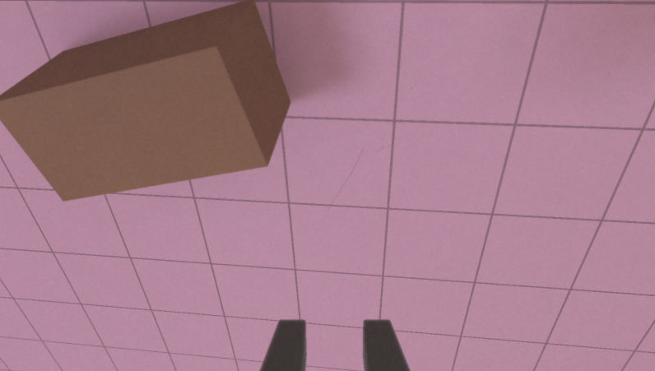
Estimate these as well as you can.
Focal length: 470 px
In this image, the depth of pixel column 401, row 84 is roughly 6.9 inches.
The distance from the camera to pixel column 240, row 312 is 10.9 inches.
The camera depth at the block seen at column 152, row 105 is 5.6 inches.
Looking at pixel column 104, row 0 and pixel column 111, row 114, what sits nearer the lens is pixel column 111, row 114.
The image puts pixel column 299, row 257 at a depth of 9.5 inches.
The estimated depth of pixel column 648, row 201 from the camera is 7.7 inches.
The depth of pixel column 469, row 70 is 6.7 inches.
